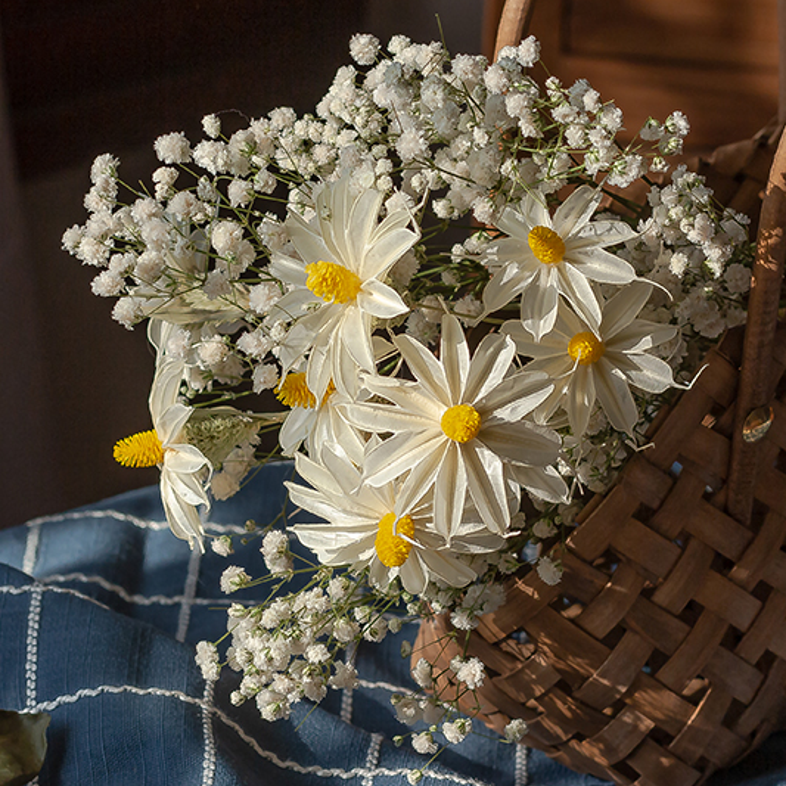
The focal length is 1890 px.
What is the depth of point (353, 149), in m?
0.654
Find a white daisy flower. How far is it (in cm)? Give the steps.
Pixel: (341, 279)
Edges: (320, 394), (362, 170)
Span in the image = √((362 - 320)² + (394 - 170)²) = 228 px
Actual span ≈ 7.6 cm
Depth = focal length · actual span / span in the image = 1890 · 7.6 / 228 = 63.0 cm
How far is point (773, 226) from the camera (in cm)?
67.8
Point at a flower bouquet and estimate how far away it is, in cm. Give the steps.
Pixel: (407, 342)
Edges: (201, 661), (584, 83)
Span in the image = √((584 - 201)² + (661 - 83)²) = 693 px
Actual span ≈ 24.0 cm
Depth = focal length · actual span / span in the image = 1890 · 24.0 / 693 = 65.5 cm
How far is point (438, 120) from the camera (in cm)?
64.9
